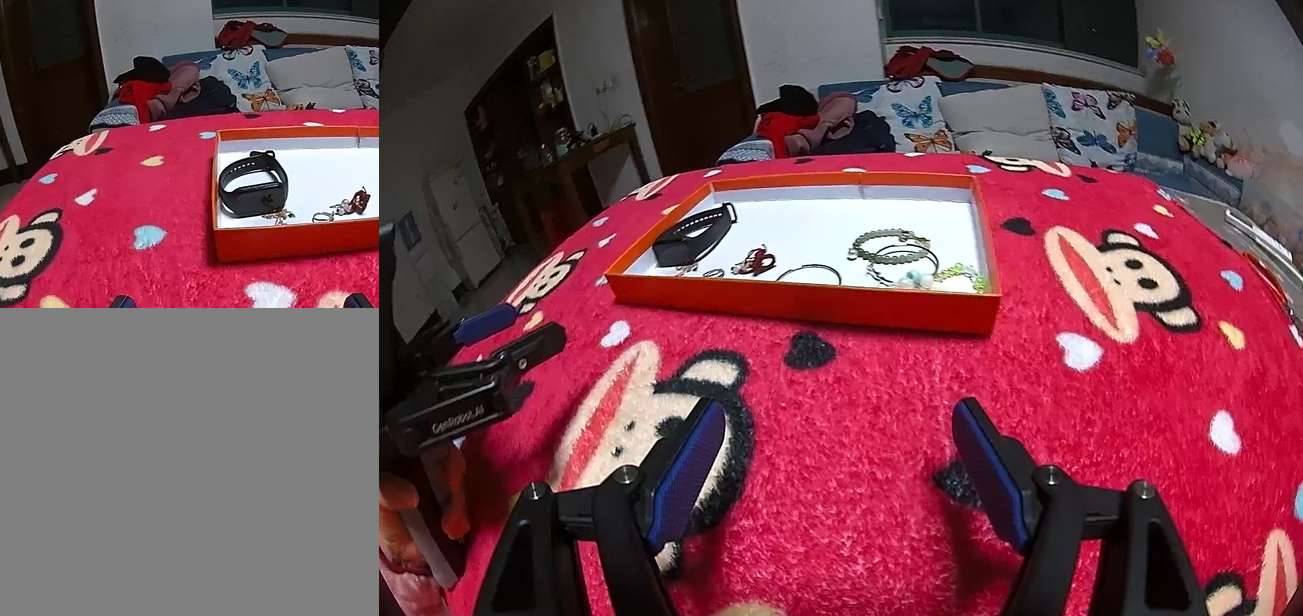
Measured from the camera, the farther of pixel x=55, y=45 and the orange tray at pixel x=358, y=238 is pixel x=55, y=45.
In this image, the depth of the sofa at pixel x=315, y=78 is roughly 1.7m.
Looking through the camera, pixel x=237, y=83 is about 1.7m away.
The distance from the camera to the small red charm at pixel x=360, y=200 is 0.2m.
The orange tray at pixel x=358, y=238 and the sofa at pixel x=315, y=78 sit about 1.8m from each other.
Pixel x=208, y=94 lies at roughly 1.6m from the camera.
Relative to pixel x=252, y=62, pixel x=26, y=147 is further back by 0.5m.
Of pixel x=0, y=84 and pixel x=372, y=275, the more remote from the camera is pixel x=0, y=84.
